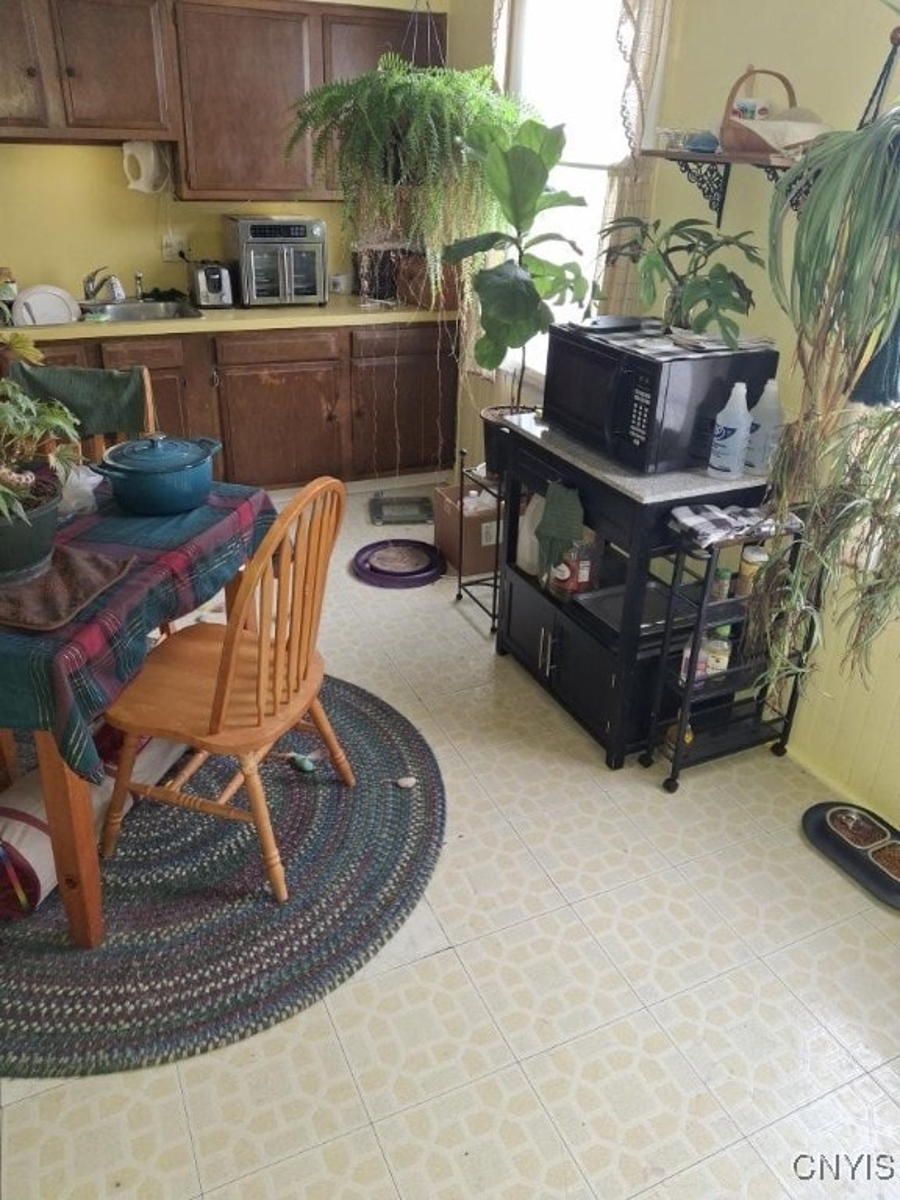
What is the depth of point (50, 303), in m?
3.585
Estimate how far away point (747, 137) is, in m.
2.104
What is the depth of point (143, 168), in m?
3.809
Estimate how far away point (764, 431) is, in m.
2.180
